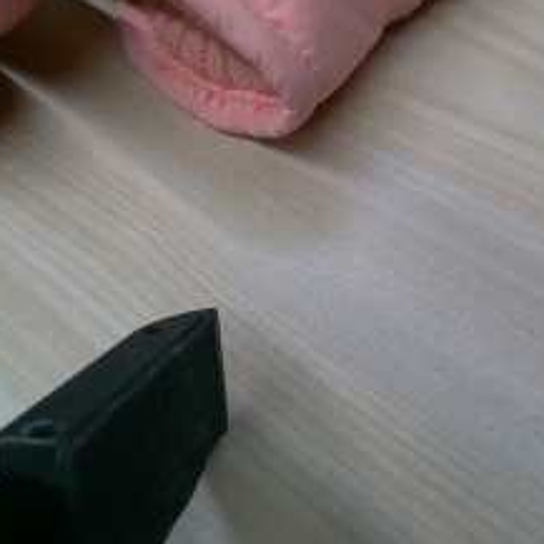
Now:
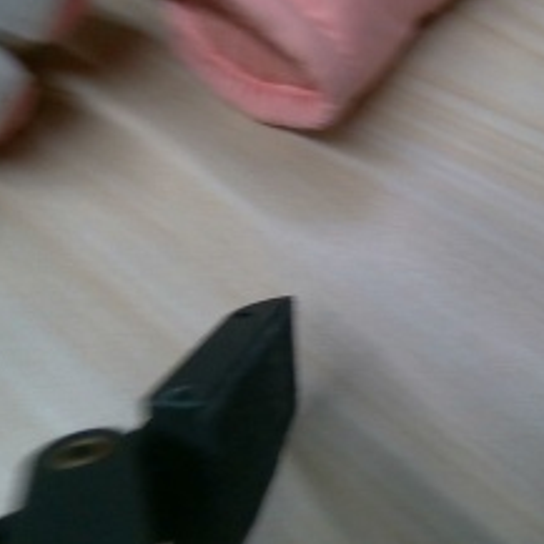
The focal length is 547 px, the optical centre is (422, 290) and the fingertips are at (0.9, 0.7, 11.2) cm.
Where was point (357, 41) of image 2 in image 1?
[319, 42]
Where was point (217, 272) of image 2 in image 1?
[167, 290]
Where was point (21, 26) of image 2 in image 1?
out of view
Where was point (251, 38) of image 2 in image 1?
[211, 42]
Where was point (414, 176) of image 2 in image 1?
[383, 187]
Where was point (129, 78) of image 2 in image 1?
[84, 84]
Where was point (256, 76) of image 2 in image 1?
[215, 81]
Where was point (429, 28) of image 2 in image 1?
[399, 33]
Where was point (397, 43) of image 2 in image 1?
[364, 48]
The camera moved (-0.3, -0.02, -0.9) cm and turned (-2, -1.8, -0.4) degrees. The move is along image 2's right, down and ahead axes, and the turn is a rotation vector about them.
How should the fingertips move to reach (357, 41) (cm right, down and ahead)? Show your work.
Same point in image 1: (319, 42)
Lens distortion: small
Without the rotation = (319, 42) rotated by (2, 1.8, 0.4) degrees = (337, 19)
Disparity in y = 19 − 41 = -22 px
Pixels from centre = 19 − 290 = -271 px
Depth = (focal length × move down − pixels from centre × move ahead) ÷ disparity = (547 × (-0.02) − (-271) × (-0.9)) ÷ (-22) = (-10.94 − 243.9) ÷ (-22) = -254.84 ÷ (-22) = 11.6 cm
Right of the camera = (x − centre x) × depth ÷ focal length = (357 − 422) × 11.6 ÷ 547 = -1.4 cm
Down from the camera = (y − centre y) × depth ÷ focal length = (41 − 290) × 11.6 ÷ 547 = -5.3 cm
From the fingertips = (right, down, depth) − fingertips = (-1.4, -5.3, 11.6) − (0.9, 0.7, 11.2) = (-2.3, -6.0, 0.4) cm
Between the fingers? no
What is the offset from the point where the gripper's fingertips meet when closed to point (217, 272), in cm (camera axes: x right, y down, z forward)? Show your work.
Same point in image 1: (167, 290)
Lens distortion: small
Without the rotation = (167, 290) rotated by (2, 1.8, 0.4) degrees = (188, 269)
Disparity in x = 188 − 217 = -29 px
Pixels from centre = 188 − 422 = -234 px
Depth = (focal length × move right − pixels from centre × move ahead) ÷ disparity = (547 × (-0.3) − (-234) × (-0.9)) ÷ (-29) = (-164.1 − 210.6) ÷ (-29) = -374.7 ÷ (-29) = 12.9 cm
Right of the camera = (x − centre x) × depth ÷ focal length = (217 − 422) × 12.9 ÷ 547 = -4.8 cm
Down from the camera = (y − centre y) × depth ÷ focal length = (272 − 290) × 12.9 ÷ 547 = -0.4 cm
From the fingertips = (right, down, depth) − fingertips = (-4.8, -0.4, 12.9) − (0.9, 0.7, 11.2) = (-5.7, -1.1, 1.7) cm
Between the fingers? no
